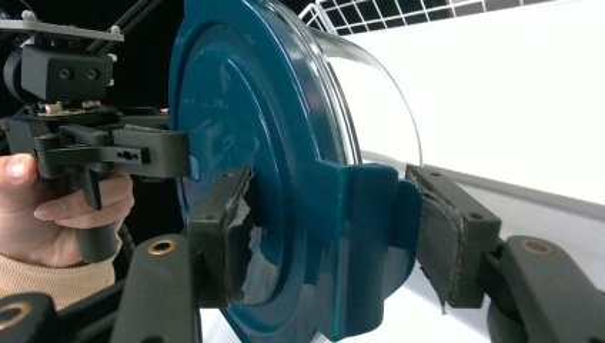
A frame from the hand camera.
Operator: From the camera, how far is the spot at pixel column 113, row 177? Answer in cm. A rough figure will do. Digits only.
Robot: 22
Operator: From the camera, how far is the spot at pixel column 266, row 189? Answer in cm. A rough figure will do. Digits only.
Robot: 10
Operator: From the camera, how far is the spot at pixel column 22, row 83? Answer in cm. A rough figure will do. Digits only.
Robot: 18
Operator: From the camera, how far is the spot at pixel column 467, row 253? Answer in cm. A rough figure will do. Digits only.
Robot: 7
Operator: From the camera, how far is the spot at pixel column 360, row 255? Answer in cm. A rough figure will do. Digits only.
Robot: 7
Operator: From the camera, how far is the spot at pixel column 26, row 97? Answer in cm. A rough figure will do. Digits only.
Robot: 19
